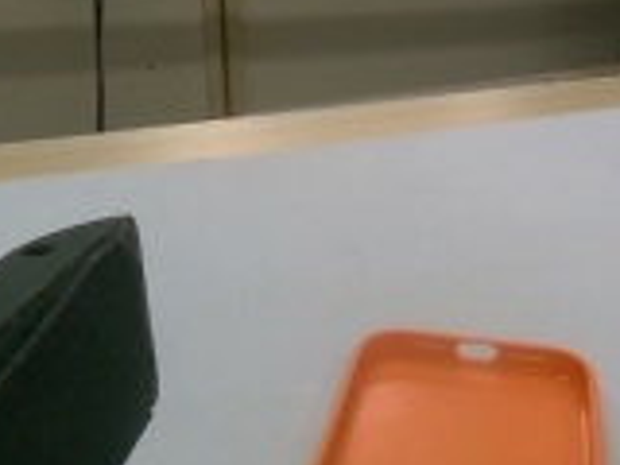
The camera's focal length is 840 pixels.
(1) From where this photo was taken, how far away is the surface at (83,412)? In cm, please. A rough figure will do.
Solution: Roughly 8 centimetres from the viewpoint.
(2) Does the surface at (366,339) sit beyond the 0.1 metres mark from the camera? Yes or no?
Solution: yes
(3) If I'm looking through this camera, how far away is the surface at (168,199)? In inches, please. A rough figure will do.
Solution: It's about 15 inches away.
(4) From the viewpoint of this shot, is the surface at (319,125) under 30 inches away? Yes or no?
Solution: yes
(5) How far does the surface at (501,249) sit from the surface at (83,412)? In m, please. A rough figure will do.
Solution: Close to 0.27 metres.
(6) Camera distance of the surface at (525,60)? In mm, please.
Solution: Depth: 1782 millimetres.
